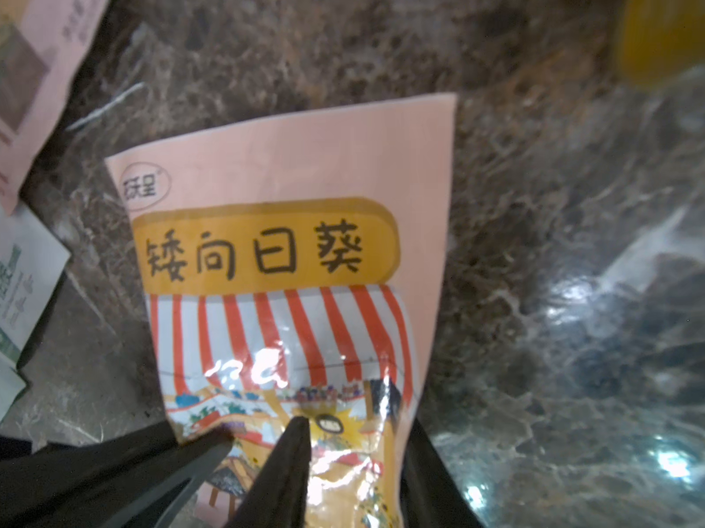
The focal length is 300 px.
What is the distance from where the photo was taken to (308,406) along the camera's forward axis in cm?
8.4

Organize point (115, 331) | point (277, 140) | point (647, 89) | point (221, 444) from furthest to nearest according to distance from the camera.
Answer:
point (115, 331)
point (221, 444)
point (277, 140)
point (647, 89)

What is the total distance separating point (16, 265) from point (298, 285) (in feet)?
0.490

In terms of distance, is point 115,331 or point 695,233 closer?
point 695,233

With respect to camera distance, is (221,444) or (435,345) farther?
(221,444)

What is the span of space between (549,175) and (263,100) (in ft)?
0.230

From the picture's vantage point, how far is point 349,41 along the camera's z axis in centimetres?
6.6

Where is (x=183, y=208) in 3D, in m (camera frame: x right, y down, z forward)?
(-0.049, -0.015, 0.086)

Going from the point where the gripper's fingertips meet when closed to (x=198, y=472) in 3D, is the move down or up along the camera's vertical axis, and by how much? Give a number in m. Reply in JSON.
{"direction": "down", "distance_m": 0.022}

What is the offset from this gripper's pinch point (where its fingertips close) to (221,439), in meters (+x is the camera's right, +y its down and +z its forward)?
(-0.049, 0.011, 0.015)

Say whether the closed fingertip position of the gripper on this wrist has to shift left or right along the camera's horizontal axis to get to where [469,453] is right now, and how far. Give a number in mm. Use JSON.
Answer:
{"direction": "right", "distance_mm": 37}

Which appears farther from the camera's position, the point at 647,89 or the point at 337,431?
the point at 337,431

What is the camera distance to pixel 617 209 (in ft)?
0.202

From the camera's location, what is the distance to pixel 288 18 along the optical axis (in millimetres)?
68

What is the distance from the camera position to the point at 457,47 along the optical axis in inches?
2.38

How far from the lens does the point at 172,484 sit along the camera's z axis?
10.1 cm

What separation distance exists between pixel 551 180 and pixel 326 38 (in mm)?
58

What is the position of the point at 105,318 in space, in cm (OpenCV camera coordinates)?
(-10.9, 2.2, 13.0)

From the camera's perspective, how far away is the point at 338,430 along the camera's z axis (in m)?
0.085

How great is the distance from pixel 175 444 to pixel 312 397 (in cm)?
6.6

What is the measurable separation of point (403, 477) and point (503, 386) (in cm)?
3.7

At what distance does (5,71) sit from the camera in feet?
0.314

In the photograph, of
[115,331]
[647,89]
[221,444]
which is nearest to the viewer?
[647,89]

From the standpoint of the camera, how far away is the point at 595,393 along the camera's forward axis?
76mm

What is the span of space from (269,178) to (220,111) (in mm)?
23

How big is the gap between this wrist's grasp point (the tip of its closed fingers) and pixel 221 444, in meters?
0.052

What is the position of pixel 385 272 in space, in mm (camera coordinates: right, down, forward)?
(9, 2, 77)
